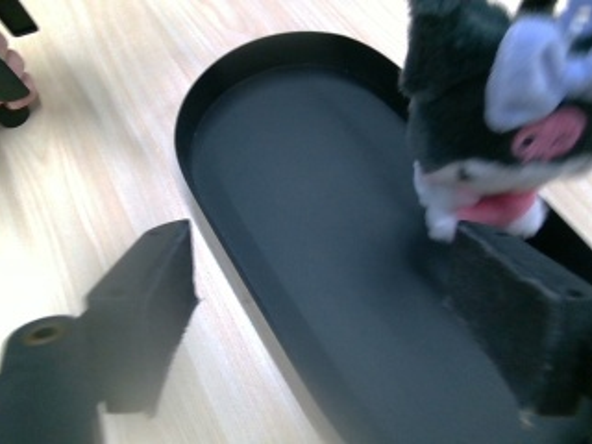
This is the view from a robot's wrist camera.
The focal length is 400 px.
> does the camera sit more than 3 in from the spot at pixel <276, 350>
Yes
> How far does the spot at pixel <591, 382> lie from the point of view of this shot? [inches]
Approximately 3 in.
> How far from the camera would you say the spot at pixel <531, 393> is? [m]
0.07 m.
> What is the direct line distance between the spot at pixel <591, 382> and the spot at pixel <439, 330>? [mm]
151 mm
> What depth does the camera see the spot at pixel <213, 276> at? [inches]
The camera is 9 in from the spot at pixel <213, 276>.
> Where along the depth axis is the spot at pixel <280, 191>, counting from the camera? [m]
Depth: 0.26 m.
